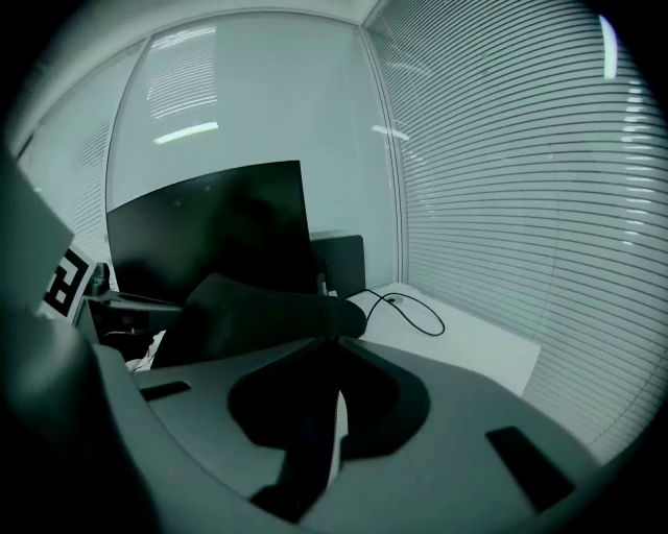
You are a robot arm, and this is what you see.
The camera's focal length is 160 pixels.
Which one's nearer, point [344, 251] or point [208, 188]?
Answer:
point [208, 188]
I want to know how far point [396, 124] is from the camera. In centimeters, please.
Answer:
That's 56.4 centimetres.
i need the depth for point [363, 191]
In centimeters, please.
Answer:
Roughly 60.6 centimetres.
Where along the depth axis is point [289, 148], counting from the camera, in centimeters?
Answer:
47.6 centimetres from the camera.
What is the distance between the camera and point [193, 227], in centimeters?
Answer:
Estimated at 28.5 centimetres.
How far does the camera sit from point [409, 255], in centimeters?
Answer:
Close to 71.2 centimetres.
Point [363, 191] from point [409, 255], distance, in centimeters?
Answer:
Estimated: 36.4 centimetres.
